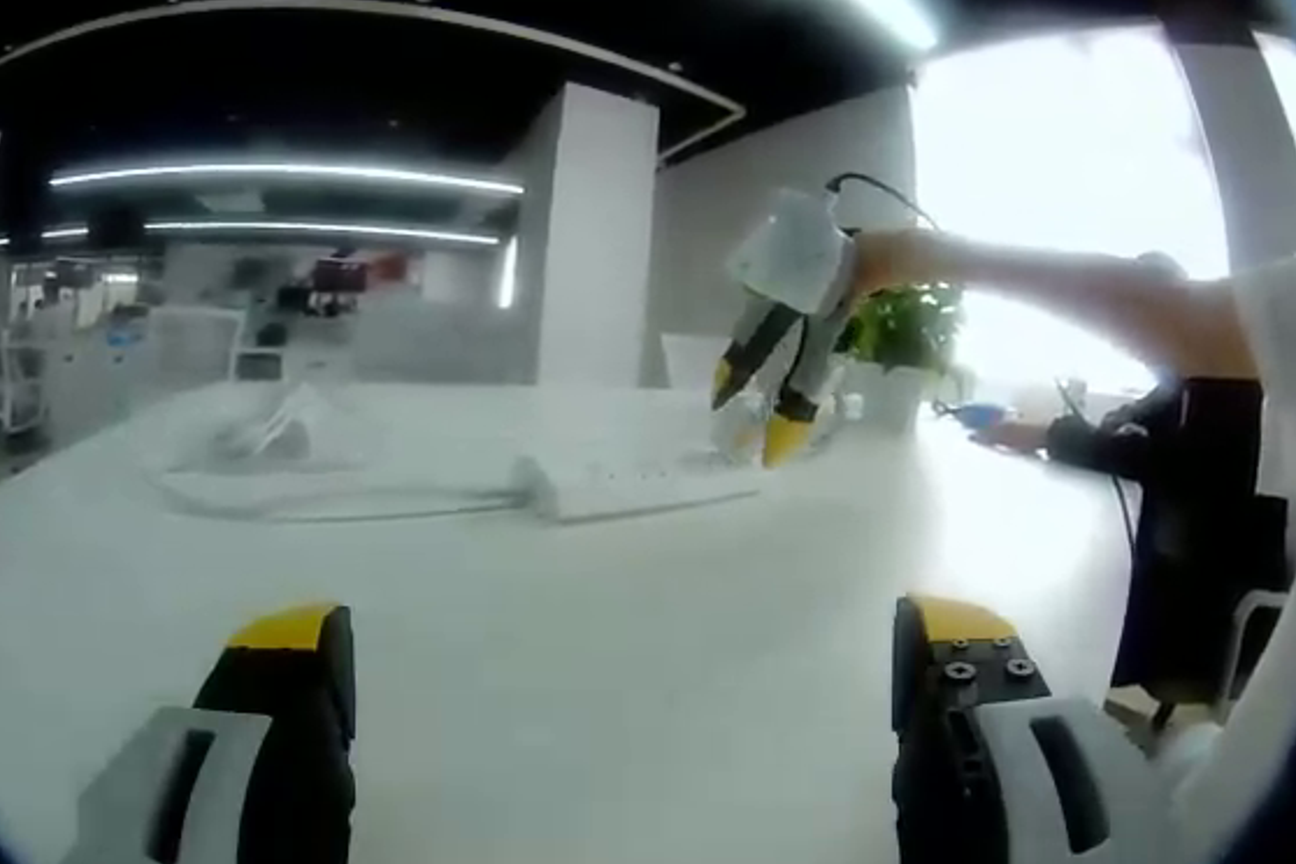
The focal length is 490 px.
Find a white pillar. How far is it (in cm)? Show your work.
Location: (586, 156)
Endpoints: (521, 231), (649, 239)
Size in the image = sqrt((649 - 521)**2 + (239 - 231)**2) = 128 px
Actual size ~ 83.5 cm
Depth = focal length * actual size / size in the image = 490 * 83.5 / 128 = 319.6 cm
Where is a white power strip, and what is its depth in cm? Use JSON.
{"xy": [567, 488], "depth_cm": 31.7}
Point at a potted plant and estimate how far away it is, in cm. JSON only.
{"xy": [897, 342], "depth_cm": 92.7}
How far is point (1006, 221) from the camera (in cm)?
142.0
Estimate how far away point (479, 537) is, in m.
0.270
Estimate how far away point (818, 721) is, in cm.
12.7
